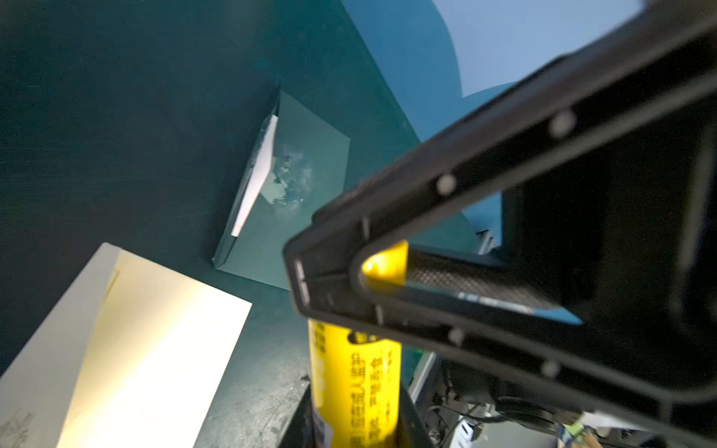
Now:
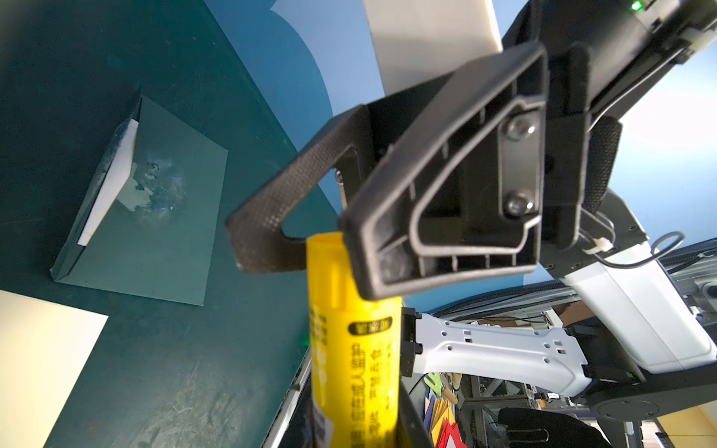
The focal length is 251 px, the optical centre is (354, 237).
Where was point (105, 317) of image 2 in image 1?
[250, 304]
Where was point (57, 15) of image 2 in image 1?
[222, 26]
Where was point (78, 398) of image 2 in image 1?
[229, 376]
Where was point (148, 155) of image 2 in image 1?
[284, 149]
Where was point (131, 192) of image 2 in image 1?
[271, 185]
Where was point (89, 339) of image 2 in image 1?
[238, 323]
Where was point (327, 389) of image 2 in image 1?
moved
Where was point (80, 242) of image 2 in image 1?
[232, 233]
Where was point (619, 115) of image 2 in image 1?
out of view
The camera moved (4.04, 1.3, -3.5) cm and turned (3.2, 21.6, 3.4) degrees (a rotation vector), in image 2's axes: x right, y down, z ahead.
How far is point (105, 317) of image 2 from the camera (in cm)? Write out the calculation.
Same point in image 1: (250, 304)
Lens distortion: small
Without the rotation = (250, 304) rotated by (-3.2, -21.6, -3.4) degrees = (113, 352)
Disparity in y = 352 - 317 = 35 px
Pixels from centre = 352 - 237 = 115 px
Depth = (focal length * move down - pixels from centre * move ahead) / disparity = (251 * 1.3 - 115 * (-3.5)) / 35 = (326.3 - (-402.5)) / 35 = 728.8 / 35 = 20.8 cm
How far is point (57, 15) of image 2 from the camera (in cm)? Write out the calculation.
Same point in image 1: (222, 26)
Lens distortion: small, but non-square pixels can throw off triangulation
Estimated depth ≈ 24.1 cm
